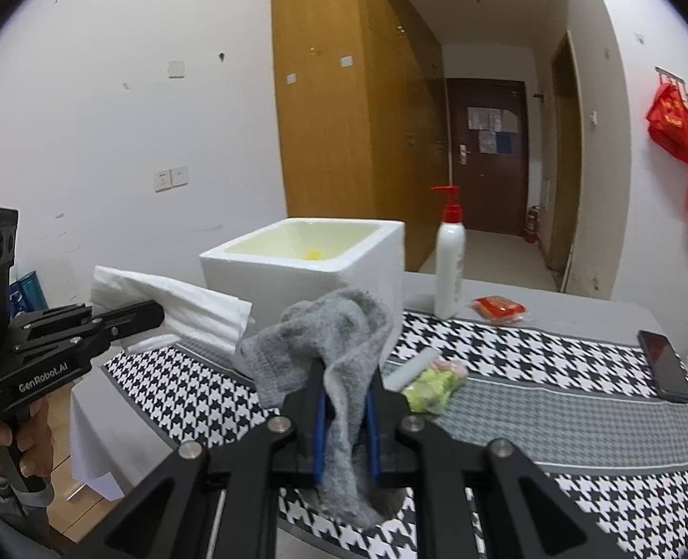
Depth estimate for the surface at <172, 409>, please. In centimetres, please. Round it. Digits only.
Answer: 29
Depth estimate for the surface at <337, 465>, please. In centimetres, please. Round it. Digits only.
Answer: 8
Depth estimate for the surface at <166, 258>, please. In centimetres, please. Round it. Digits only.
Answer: 112
